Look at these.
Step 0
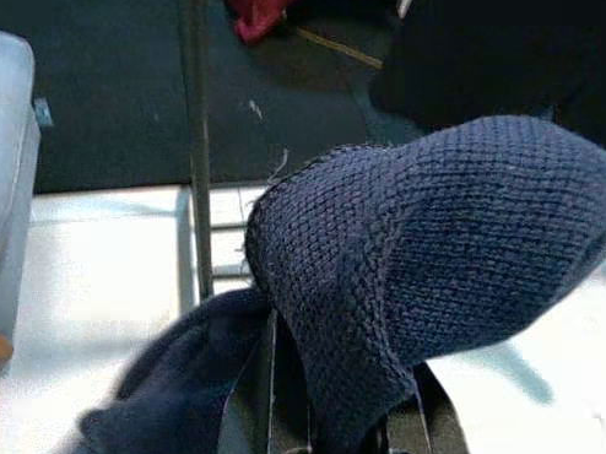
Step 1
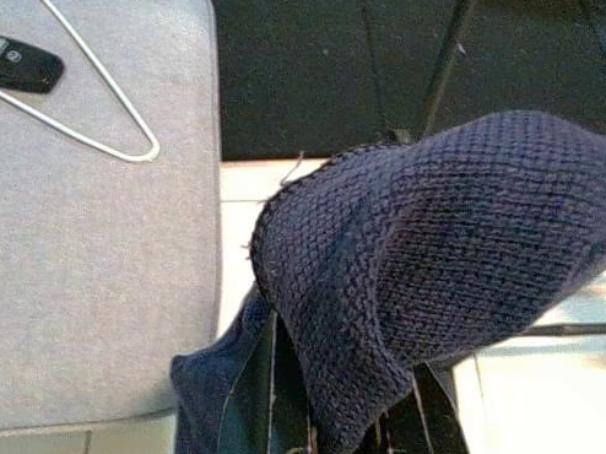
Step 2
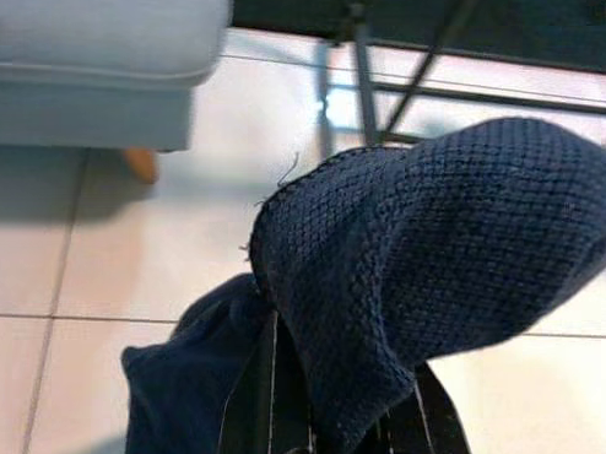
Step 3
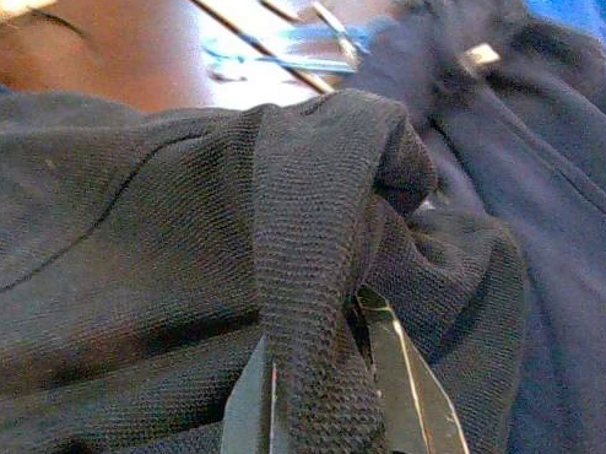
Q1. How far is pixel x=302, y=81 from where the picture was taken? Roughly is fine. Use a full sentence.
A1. In this image, the depth of pixel x=302, y=81 is roughly 432mm.

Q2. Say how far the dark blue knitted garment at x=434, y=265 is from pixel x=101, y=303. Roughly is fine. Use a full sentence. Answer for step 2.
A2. The actual distance between the dark blue knitted garment at x=434, y=265 and pixel x=101, y=303 is close to 765mm.

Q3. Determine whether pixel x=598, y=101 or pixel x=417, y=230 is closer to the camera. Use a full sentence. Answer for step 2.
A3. In the depth comparison of pixel x=598, y=101 and pixel x=417, y=230, the closer one is pixel x=417, y=230.

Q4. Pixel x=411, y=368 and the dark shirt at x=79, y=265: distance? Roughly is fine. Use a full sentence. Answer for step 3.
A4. The Euclidean distance from pixel x=411, y=368 to the dark shirt at x=79, y=265 measures 99mm.

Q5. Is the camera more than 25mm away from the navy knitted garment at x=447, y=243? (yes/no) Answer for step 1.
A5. Yes

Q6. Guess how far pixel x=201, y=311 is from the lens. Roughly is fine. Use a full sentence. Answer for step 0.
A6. From the look of it, pixel x=201, y=311 is 132mm from the camera.

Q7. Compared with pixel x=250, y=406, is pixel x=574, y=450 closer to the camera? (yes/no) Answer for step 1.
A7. No

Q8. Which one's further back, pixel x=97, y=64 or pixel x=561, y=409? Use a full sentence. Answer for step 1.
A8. Of pixel x=97, y=64 and pixel x=561, y=409, the more remote from the camera is pixel x=561, y=409.

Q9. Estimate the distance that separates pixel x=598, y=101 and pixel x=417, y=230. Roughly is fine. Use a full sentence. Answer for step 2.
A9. Taking depth into account, pixel x=598, y=101 and pixel x=417, y=230 are 1266mm apart.

